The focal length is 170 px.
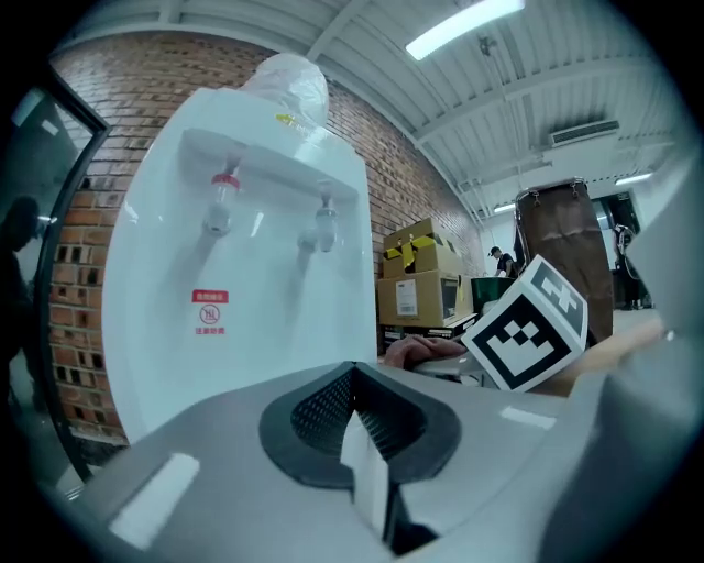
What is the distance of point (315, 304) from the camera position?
20.5cm

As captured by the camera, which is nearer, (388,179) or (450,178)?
(388,179)

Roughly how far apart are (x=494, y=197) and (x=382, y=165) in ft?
11.621

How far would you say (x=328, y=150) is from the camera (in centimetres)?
20.8

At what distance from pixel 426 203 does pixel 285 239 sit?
166.9 cm

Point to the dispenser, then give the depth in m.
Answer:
[252,285], 0.159 m

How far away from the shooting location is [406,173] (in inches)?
51.33

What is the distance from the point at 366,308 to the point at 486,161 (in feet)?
11.889

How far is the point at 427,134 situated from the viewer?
1671 mm

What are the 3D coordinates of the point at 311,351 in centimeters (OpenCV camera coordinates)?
(-4.8, 8.6, 19.1)

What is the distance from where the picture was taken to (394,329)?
2.485ft

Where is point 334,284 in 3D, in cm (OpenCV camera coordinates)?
(-2.2, 0.5, 22.7)

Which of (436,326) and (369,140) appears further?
(369,140)

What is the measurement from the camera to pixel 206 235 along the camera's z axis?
0.429 feet

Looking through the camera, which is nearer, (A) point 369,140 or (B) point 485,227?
(A) point 369,140

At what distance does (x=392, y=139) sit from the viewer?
4.179 feet

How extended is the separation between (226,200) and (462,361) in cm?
25.0

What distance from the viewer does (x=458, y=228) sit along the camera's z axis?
2.203 m
